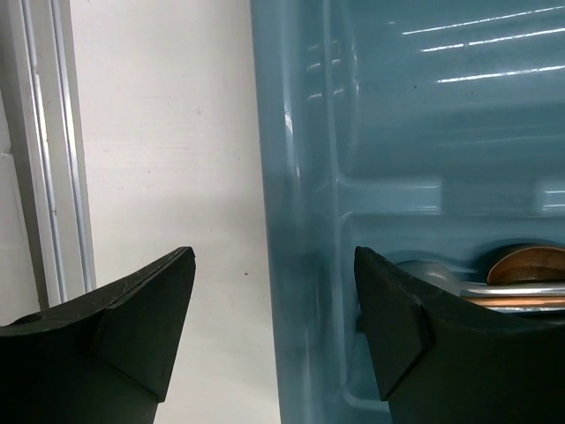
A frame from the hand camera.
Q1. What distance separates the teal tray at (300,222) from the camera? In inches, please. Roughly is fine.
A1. 6 in

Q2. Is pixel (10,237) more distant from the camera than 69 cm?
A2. Nope

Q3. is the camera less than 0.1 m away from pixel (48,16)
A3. Nope

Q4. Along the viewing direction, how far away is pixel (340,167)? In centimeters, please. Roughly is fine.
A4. 19 cm

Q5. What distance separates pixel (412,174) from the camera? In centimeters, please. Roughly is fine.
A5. 20 cm

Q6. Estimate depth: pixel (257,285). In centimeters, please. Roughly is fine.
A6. 25 cm

